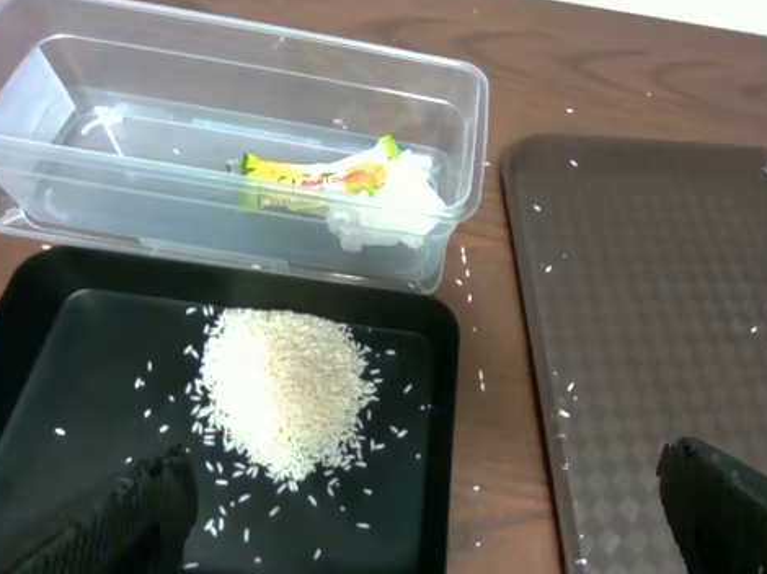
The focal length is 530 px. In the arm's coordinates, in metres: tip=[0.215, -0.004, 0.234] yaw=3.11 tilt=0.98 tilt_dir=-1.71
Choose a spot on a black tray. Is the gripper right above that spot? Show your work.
Black tray: at (88, 320)
Where the gripper would land: (357, 546)
Offset right in the image: about -0.183 m
Offset up in the image: about 0.129 m
Image right, in the arm's axes = (cos(yaw), sin(yaw)) = (cos(3.11), sin(3.11)) = (-1.000, 0.032)
Image up, in the arm's axes = (-sin(yaw), cos(yaw)) = (-0.032, -1.000)
Move = offset right * image right + offset up * image up = -0.183 * (-1.000, 0.032) + 0.129 * (-0.032, -1.000) = (0.179, -0.135) m
Target = tip + move = (0.215, -0.004) + (0.179, -0.135) = (0.394, -0.139) m
Distance to move = sqrt(0.179^2 + (-0.135)^2) = 0.224 m
Lined up (within 0.02 m)? 0.224 >= 0.02, so no
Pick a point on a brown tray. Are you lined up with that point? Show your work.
Brown tray: at (712, 338)
Where the gripper would land: (357, 546)
Offset right in the image: about 0.259 m
Offset up in the image: about 0.144 m
Image right, in the arm's axes = (cos(yaw), sin(yaw)) = (cos(3.11), sin(3.11)) = (-1.000, 0.032)
Image up, in the arm's axes = (-sin(yaw), cos(yaw)) = (-0.032, -1.000)
Move = offset right * image right + offset up * image up = 0.259 * (-1.000, 0.032) + 0.144 * (-0.032, -1.000) = (-0.264, -0.136) m
Target = tip + move = (0.215, -0.004) + (-0.264, -0.136) = (-0.049, -0.140) m
Distance to move = sqrt((-0.264)^2 + (-0.136)^2) = 0.297 m
Lined up (within 0.02 m)? 0.297 >= 0.02, so no
